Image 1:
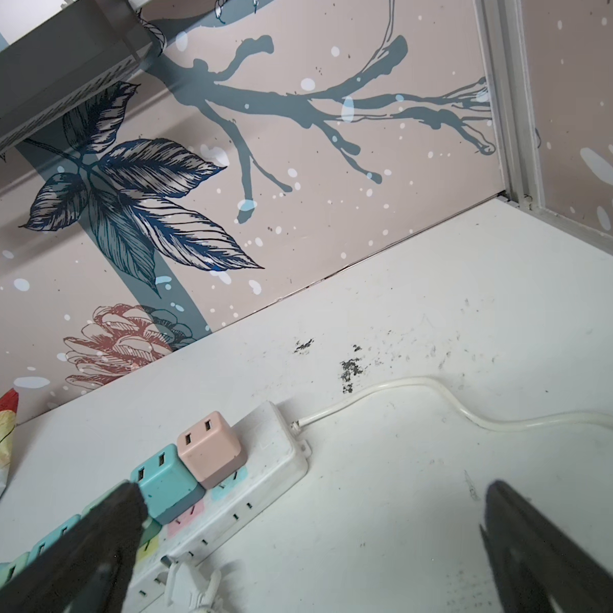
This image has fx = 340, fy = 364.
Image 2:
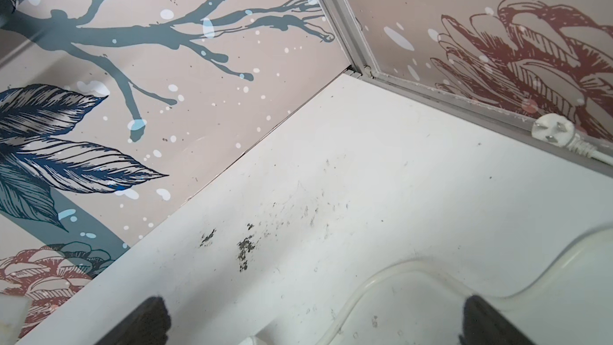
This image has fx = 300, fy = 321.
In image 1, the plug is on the left.
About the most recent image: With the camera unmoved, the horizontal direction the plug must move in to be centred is left.
